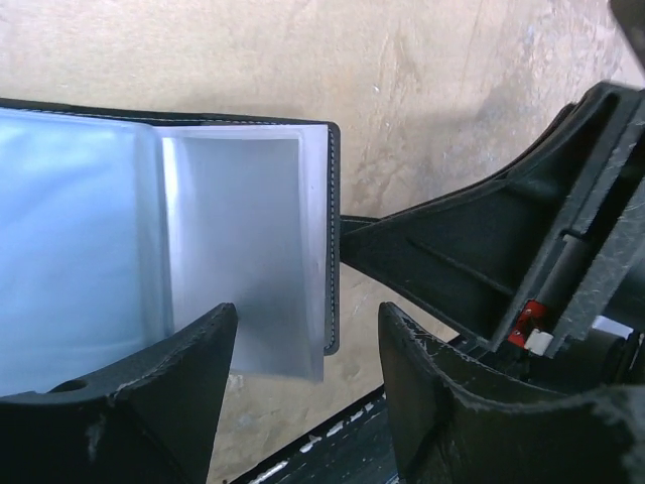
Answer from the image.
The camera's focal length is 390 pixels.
What's the z-distance of pixel x=118, y=277 from the camera? Measure in millimeters.
Answer:
135 millimeters
Pixel x=82, y=394 to pixel x=544, y=276, how far? Measure in millimeters.
Answer:
144 millimeters
From the viewpoint of this shot, is pixel x=566, y=44 under 160 millimeters away?
Answer:
No
what is distance of pixel x=307, y=397 to the camera
Measure in millimeters.
Answer:
215 millimeters
